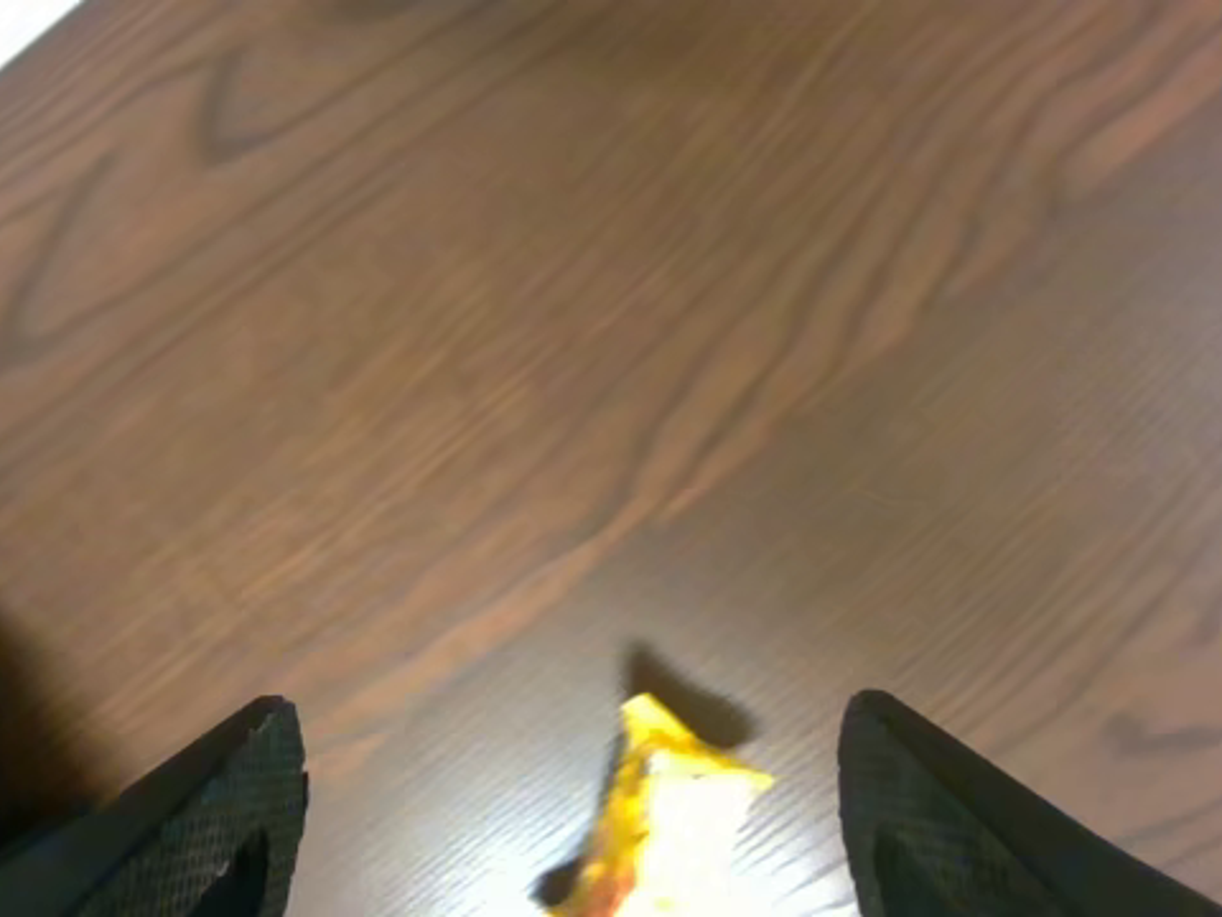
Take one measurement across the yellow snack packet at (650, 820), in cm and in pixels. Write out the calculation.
Physical size ≈ 5.4 cm
Edge pixels: (603, 805), (731, 847)
Apparent size = √((731 − 603)² + (847 − 805)²) = 135 px
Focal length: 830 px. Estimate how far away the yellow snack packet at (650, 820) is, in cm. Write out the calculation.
Depth = focal length × physical size / apparent size = 830 × 5.4 / 135 = 33.2 cm
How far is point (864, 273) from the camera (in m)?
0.35
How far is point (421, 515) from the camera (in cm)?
36.4
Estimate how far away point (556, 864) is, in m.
0.36
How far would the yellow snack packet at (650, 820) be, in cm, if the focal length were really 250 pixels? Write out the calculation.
Depth = focal length × physical size / apparent size = 250 × 5.4 / 135 = 10.0 cm
